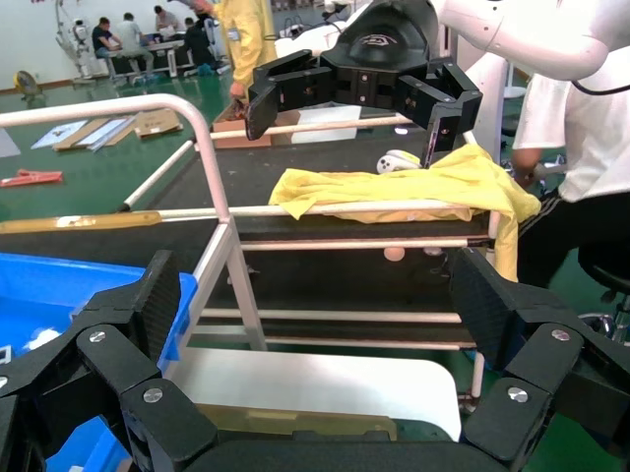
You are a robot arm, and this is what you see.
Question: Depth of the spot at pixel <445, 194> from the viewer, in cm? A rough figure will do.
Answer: I'd say 112 cm.

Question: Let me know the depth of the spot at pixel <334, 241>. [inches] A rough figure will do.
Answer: 43 in.

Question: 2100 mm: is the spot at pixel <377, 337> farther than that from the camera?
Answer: No.

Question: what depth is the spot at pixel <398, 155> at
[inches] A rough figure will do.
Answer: Maybe 55 in.

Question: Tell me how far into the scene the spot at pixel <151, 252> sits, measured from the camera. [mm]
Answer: 736 mm.

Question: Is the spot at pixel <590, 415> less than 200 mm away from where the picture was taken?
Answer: Yes.

